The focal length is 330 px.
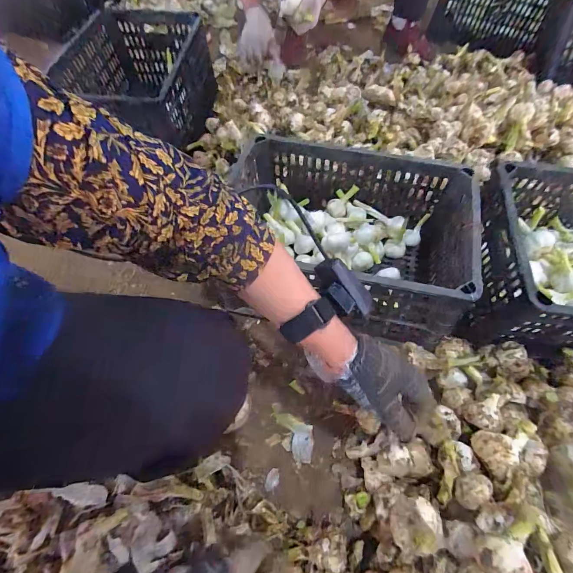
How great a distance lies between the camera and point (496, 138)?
0.76 metres

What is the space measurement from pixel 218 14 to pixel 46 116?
145.4 cm

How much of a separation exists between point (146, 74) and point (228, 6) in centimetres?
49.4

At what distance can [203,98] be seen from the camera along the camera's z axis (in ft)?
3.47

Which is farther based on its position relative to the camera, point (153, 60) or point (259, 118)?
point (153, 60)

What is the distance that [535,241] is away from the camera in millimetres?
585

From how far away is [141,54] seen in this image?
102.7 cm

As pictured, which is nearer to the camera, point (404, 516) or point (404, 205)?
point (404, 516)

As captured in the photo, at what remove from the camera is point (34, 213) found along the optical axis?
20.7 centimetres

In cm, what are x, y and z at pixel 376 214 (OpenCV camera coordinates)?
(19.9, -15.7, 69.2)

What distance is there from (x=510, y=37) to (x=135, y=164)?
159.9 cm

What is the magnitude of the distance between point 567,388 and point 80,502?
2.700 feet

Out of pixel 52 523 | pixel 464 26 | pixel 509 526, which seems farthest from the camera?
pixel 464 26

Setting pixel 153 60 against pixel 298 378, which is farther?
pixel 153 60

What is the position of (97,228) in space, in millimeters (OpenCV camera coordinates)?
(-128, -40, 231)

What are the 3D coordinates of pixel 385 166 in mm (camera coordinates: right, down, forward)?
(196, -236, 619)

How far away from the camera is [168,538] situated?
49.1cm

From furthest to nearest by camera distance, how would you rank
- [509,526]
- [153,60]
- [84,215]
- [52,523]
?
[153,60] → [52,523] → [509,526] → [84,215]

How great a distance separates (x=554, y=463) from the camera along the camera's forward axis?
17.71 inches

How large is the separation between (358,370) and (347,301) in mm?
69

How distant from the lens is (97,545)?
0.47 metres

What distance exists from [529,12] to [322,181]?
1163mm

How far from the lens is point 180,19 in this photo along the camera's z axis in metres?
0.92
